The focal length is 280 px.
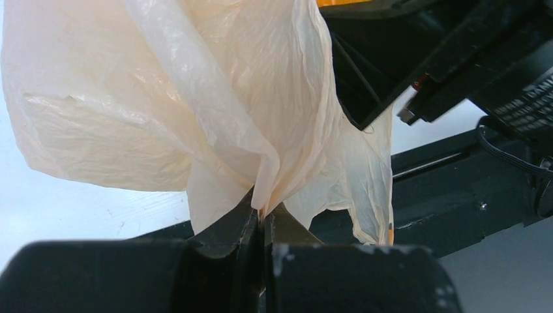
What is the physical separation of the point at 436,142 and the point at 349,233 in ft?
0.512

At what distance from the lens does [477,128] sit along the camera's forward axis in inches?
12.09

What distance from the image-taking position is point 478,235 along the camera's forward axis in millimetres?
396

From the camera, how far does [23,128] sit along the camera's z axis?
0.236m

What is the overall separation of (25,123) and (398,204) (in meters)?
0.394

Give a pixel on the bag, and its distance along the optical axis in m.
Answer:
[163, 98], 0.230 m

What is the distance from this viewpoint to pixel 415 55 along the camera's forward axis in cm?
11.7

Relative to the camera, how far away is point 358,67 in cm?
14.7

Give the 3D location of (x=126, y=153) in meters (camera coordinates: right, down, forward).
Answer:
(-0.133, -0.006, 0.252)

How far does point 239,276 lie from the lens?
6.4 centimetres

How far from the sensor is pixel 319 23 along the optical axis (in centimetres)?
14.4

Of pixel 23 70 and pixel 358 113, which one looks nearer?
pixel 358 113

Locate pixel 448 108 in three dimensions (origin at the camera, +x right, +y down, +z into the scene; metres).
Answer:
(0.085, -0.025, 0.137)

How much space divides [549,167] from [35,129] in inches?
23.43

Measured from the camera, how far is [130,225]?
0.296 metres

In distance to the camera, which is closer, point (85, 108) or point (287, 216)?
point (287, 216)

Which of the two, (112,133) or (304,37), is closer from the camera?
(304,37)

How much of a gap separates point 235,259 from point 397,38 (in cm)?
11.2
